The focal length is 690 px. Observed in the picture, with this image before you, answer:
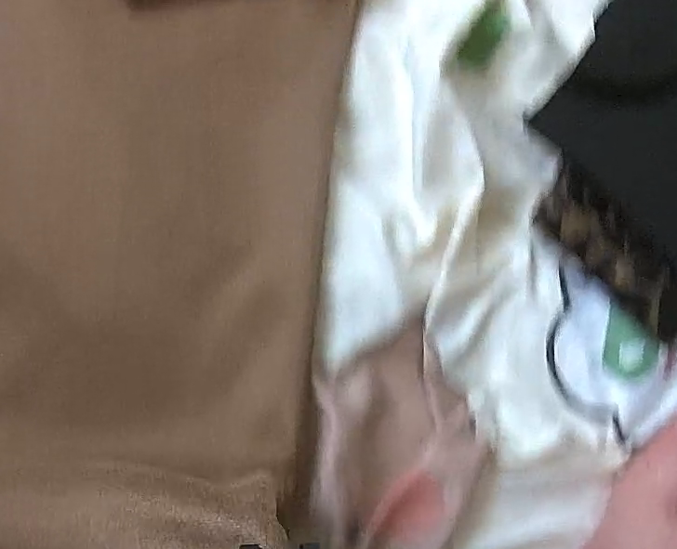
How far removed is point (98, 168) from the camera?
24.4 cm

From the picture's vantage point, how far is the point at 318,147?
273mm

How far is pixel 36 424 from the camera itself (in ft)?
0.73

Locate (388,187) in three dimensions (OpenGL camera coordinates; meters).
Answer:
(0.020, 0.036, -0.281)

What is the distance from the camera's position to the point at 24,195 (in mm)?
234

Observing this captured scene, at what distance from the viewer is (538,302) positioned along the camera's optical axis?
11.48 inches

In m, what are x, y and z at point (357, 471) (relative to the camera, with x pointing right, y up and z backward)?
(0.008, -0.075, -0.258)

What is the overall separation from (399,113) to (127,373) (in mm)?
154

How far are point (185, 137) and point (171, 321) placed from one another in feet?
0.23

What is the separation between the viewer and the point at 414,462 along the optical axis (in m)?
0.27

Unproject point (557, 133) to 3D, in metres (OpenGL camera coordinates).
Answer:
(0.097, 0.065, -0.294)

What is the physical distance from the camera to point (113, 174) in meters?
0.25

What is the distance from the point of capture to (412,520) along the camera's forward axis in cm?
26.3

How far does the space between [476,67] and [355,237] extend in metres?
0.11

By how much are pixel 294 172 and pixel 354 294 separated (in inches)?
2.10

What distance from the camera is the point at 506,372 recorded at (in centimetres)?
28.2

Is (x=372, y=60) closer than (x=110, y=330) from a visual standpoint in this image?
No

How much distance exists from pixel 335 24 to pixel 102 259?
0.14 meters

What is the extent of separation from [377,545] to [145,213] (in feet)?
0.51
